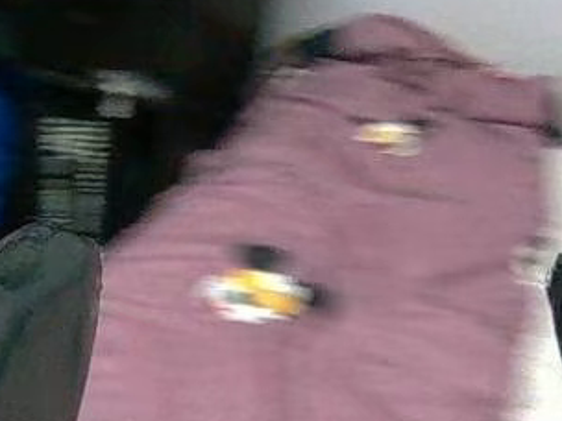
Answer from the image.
Between pixel (413, 74) and the blanket @ (307, 331), the one closer to the camera is the blanket @ (307, 331).
In the depth comparison of pixel (69, 205) and pixel (287, 279), the closer one is pixel (287, 279).
The actual distance between pixel (69, 205) and the blanket @ (307, 331) is close to 65.4 centimetres.
